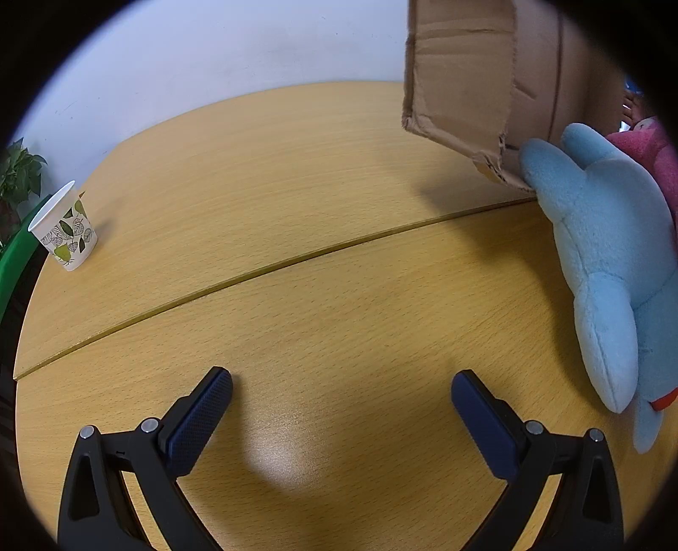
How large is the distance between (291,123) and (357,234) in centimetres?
27.5

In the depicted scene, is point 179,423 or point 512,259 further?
point 512,259

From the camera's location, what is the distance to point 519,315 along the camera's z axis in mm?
130

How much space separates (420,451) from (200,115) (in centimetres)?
71.4

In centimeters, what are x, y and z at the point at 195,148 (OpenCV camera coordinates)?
(-20.7, -20.8, 29.1)

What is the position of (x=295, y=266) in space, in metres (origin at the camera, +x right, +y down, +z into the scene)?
(-0.026, -0.016, 0.152)

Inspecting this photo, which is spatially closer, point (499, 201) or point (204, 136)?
point (499, 201)

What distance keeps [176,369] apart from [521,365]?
18.3cm

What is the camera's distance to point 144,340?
12.1cm

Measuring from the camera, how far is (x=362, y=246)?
16.2 centimetres

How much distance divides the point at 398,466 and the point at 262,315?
9.8cm

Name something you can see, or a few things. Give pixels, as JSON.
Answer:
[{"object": "potted plant", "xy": [17, 177]}, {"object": "brown cardboard box", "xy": [475, 80]}]

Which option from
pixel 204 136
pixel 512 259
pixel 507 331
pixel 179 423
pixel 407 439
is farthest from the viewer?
pixel 204 136

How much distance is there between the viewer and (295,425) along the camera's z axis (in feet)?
0.329

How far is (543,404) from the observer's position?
97mm

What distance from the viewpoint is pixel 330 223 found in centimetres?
17.6

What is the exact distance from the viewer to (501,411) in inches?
2.70

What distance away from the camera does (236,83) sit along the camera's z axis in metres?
0.547
